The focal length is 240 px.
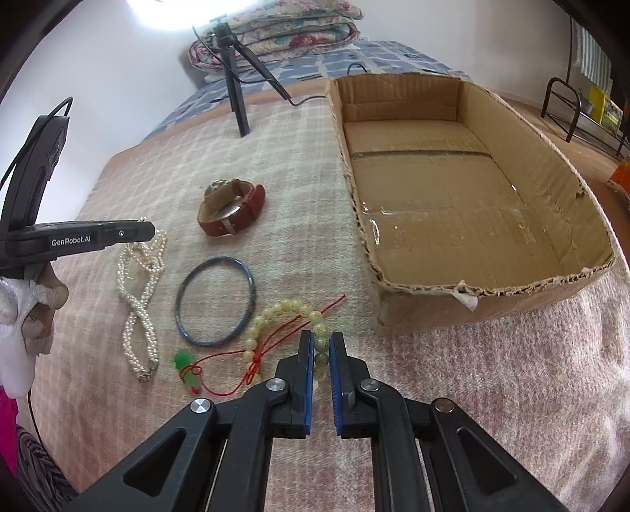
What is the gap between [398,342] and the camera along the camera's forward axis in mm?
130

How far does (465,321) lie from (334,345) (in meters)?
0.072

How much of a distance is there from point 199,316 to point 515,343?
21.7 cm

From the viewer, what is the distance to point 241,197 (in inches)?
8.65

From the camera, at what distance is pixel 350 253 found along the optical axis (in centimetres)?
16.1

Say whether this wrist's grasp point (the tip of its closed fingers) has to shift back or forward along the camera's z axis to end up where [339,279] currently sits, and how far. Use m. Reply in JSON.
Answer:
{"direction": "forward", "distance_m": 0.025}

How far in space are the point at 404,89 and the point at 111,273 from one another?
0.406 m

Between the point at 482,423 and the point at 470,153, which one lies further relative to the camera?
the point at 470,153

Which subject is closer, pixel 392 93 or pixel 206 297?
pixel 206 297

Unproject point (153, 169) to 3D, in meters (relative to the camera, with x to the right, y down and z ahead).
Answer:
(-0.284, -0.182, 0.322)

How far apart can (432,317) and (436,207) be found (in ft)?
0.339

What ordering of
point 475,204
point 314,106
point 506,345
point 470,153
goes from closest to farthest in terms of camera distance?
point 506,345
point 475,204
point 470,153
point 314,106

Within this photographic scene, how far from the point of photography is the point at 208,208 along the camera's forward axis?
204mm

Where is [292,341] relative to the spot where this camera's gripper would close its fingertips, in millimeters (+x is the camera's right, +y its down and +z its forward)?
(-16, 4, 12)

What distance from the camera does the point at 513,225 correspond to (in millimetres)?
139

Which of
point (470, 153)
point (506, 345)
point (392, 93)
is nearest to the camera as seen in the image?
point (506, 345)

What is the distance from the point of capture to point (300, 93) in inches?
13.94

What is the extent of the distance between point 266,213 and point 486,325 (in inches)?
7.29

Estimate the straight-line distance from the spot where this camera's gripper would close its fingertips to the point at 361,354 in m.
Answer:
0.026

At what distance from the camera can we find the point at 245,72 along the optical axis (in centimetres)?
71.1

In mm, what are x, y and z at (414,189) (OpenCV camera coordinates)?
(78, -68, 176)

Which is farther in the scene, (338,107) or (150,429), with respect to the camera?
(338,107)

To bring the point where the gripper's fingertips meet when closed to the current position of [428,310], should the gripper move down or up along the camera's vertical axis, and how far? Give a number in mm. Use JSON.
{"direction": "up", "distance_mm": 22}

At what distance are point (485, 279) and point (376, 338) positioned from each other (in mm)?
79

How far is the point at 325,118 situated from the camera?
0.276 metres

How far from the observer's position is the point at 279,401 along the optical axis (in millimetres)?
67

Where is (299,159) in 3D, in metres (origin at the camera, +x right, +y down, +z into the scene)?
(-0.018, -0.117, 0.230)
